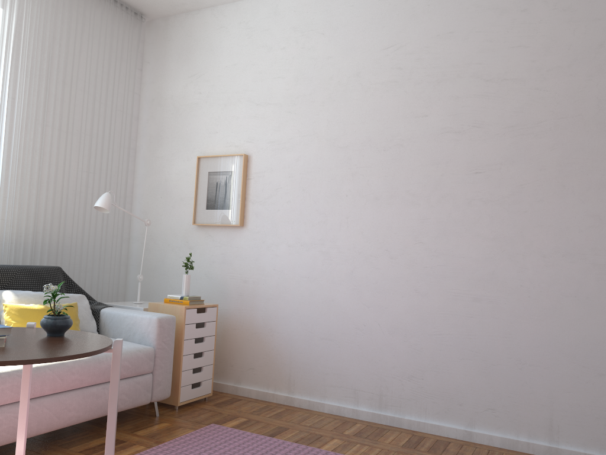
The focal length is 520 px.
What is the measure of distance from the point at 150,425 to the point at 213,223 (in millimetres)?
1502

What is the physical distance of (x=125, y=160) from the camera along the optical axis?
415 centimetres

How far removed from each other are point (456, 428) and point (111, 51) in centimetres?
358

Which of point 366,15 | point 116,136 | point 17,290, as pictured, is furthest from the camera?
point 116,136

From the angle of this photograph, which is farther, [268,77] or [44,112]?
[268,77]

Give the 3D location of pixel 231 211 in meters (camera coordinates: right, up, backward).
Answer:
(-0.52, 0.18, -3.82)

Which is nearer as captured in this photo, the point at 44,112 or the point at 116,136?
the point at 44,112

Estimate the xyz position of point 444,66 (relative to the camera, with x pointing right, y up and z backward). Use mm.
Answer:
(867, 1047, -3223)

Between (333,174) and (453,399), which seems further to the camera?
(333,174)

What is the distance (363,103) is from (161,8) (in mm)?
1925

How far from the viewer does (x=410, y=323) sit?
10.5ft

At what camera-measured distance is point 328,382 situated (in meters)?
3.42

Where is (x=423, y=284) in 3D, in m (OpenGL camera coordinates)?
(0.73, -0.29, -3.18)

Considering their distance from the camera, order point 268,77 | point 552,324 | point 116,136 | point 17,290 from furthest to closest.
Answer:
point 116,136 → point 268,77 → point 17,290 → point 552,324

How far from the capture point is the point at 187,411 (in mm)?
3246

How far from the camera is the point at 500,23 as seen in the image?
3088mm

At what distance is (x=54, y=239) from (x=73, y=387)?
56.7 inches

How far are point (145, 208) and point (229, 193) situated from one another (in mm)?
857

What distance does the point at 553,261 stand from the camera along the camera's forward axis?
2866mm

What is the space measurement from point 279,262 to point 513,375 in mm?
1636

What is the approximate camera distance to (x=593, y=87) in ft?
9.31

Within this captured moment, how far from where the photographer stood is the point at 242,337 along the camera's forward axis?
374cm

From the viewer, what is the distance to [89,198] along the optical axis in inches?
152
